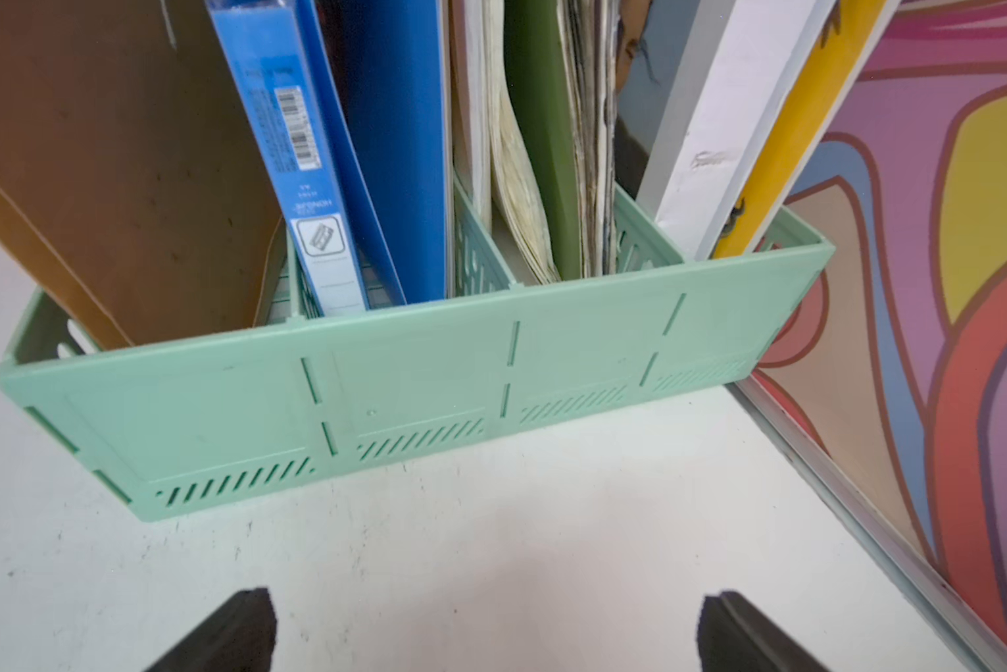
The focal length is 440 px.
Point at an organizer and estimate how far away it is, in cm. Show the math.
Position in the image: (405, 395)
Edge pixels: (29, 414), (773, 340)
Size in pixels = √((773 − 29)² + (414 − 340)²) = 748 px
True size ≈ 32.4 cm
Distance from the camera = focal length × true size / size in pixels = 440 × 32.4 / 748 = 19.1 cm
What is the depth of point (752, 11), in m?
0.160
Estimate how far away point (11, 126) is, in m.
0.112
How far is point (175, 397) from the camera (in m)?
0.151
